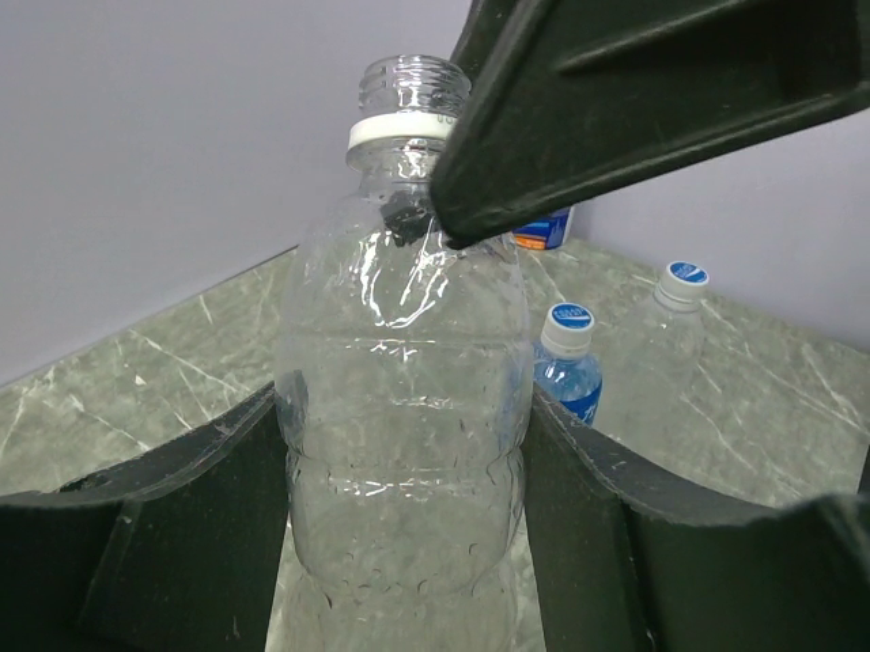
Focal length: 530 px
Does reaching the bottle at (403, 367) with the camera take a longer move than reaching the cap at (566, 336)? No
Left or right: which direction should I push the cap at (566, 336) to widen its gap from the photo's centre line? Right
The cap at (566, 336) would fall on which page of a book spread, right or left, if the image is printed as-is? Right
